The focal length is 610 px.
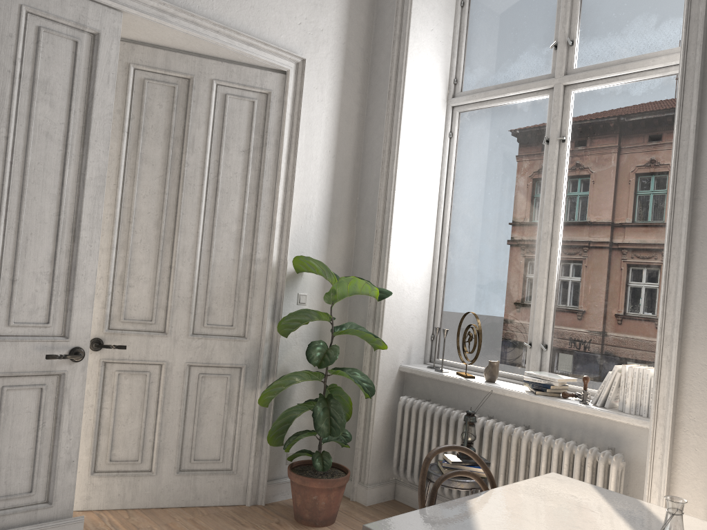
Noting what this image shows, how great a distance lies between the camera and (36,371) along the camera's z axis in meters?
3.07

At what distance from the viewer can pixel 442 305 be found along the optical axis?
445 cm

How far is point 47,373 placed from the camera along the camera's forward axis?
3104 mm

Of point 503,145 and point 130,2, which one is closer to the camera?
point 130,2

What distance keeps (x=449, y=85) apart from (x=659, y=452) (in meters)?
2.86

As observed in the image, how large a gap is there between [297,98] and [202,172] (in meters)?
0.80

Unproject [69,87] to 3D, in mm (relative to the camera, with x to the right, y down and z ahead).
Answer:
(-1450, -934, 3124)

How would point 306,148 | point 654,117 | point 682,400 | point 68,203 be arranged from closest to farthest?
point 682,400 → point 68,203 → point 654,117 → point 306,148

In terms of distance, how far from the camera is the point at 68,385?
317 cm

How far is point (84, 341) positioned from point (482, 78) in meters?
3.12

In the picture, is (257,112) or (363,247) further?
(363,247)

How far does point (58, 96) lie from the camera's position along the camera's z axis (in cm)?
309

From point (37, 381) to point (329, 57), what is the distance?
2.72 metres

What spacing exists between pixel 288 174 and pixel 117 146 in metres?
1.05

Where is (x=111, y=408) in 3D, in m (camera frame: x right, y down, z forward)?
(-1.45, 0.83, 3.68)

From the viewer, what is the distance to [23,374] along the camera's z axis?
3.03 metres

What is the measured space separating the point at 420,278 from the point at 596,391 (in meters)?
1.42

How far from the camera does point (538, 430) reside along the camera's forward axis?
11.7ft

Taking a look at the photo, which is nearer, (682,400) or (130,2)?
(682,400)

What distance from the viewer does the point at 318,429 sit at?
3.58 meters

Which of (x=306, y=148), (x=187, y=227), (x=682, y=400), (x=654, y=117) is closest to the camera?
(x=682, y=400)

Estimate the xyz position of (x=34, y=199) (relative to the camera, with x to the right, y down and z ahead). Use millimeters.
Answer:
(-1585, -353, 3038)

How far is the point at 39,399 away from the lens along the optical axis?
3101 millimetres
